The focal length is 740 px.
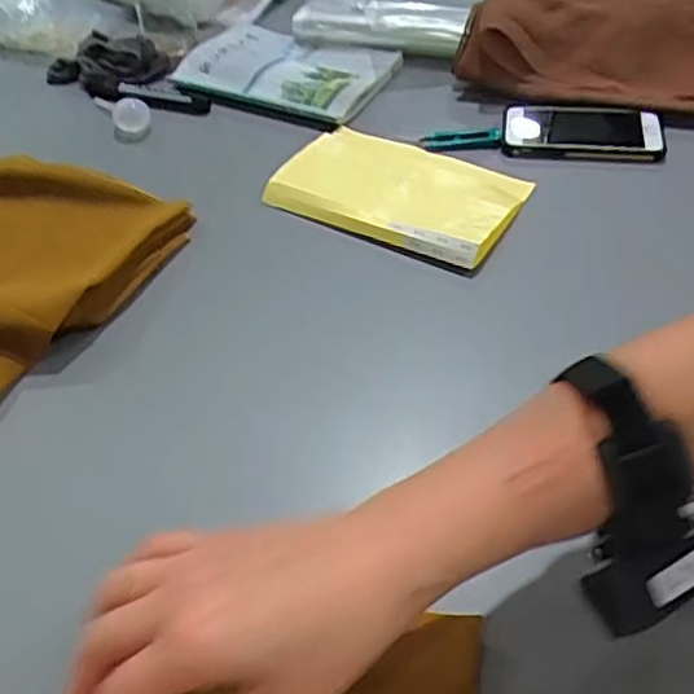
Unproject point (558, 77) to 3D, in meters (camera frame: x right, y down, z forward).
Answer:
(0.186, -0.238, 0.652)

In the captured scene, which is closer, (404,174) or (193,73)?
(404,174)

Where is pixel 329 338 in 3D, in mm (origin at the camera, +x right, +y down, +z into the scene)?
(-16, -7, 658)

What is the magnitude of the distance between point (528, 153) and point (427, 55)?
17.4cm

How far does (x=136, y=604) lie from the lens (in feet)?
1.037

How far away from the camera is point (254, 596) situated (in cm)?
28.8

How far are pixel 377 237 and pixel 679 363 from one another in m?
0.295

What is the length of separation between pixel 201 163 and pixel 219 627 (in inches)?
19.10

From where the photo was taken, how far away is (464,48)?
655 mm

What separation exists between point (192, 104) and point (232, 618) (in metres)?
0.541

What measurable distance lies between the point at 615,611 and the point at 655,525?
1.59 inches

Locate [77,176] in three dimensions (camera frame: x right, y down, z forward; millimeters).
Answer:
(-219, -138, 600)

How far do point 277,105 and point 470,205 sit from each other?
0.219m

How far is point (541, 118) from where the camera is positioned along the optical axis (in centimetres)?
67.7

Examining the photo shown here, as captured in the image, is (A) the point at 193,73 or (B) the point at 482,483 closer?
(B) the point at 482,483

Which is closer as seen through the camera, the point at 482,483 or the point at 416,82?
the point at 482,483

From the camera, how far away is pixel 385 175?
610 millimetres

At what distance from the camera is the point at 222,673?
0.280 meters

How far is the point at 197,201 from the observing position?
2.239 feet

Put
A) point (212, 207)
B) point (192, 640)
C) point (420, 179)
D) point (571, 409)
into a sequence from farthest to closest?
point (212, 207)
point (420, 179)
point (571, 409)
point (192, 640)

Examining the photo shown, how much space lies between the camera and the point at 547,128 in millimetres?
685

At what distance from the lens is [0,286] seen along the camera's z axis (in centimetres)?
54.0

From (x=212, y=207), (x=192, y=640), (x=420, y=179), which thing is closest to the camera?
(x=192, y=640)
